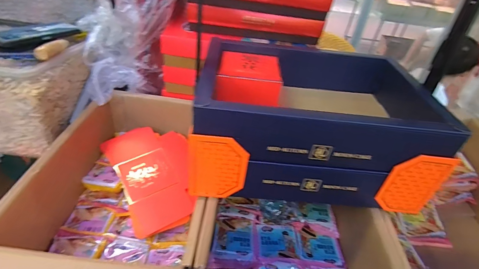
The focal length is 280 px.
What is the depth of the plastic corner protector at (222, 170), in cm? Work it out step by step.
Opposite edges: (218, 136), (218, 198)
Real size ≈ 9.0 cm
Size in the image = 198 - 136 = 62 px
Distance = focal length · real size / size in the image = 280 · 9.0 / 62 = 40.6 cm
